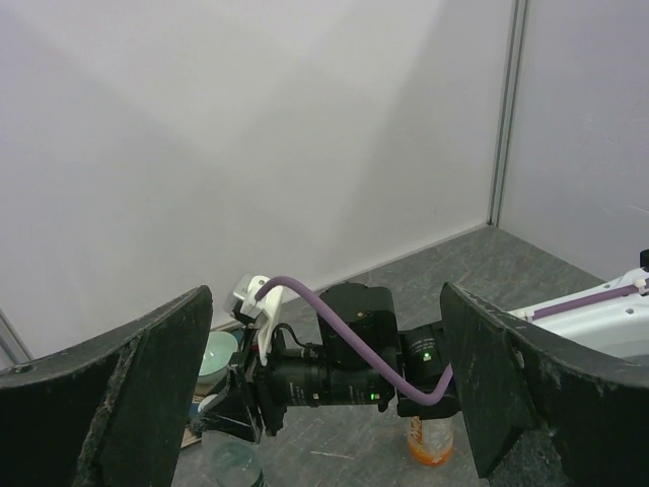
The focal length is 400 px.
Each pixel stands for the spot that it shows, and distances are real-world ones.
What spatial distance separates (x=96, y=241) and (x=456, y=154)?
2.802ft

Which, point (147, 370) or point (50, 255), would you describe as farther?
point (50, 255)

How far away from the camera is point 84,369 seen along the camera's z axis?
0.076 metres

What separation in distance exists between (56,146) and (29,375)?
70.8cm

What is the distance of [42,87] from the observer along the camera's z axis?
1.950ft

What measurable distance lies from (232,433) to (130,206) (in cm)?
49.1

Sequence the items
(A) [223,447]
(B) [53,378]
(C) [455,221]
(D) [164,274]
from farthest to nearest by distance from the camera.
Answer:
1. (C) [455,221]
2. (D) [164,274]
3. (A) [223,447]
4. (B) [53,378]

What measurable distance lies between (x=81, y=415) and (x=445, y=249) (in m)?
1.063

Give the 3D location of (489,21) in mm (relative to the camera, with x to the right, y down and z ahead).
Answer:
(368, -516, 910)

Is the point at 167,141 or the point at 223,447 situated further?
the point at 167,141

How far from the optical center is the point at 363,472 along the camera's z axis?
22.84 inches

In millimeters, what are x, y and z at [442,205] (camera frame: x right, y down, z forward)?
(308, -108, 1091)

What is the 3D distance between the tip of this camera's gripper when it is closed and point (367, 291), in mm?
211

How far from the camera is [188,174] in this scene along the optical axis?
0.747 metres

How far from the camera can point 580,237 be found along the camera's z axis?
37.99 inches

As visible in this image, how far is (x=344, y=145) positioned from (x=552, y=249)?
62.9cm

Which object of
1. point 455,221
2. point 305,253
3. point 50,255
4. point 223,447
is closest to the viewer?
point 223,447

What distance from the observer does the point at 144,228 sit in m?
0.752

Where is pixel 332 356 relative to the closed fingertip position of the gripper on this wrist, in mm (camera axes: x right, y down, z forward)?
(3, 83, 212)

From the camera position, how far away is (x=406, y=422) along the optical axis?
0.644m

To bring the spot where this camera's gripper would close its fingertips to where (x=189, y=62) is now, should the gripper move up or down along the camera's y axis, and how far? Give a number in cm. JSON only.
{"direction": "up", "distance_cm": 32.9}

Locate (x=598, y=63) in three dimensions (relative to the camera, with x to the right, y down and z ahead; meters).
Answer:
(0.559, -0.378, 0.817)

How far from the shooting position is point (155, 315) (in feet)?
0.368

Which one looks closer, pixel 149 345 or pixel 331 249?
pixel 149 345

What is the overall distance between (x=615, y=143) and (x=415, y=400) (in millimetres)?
819

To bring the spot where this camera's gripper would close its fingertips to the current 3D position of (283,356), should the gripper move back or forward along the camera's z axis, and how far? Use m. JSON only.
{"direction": "forward", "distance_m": 0.244}

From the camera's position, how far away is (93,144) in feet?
2.152
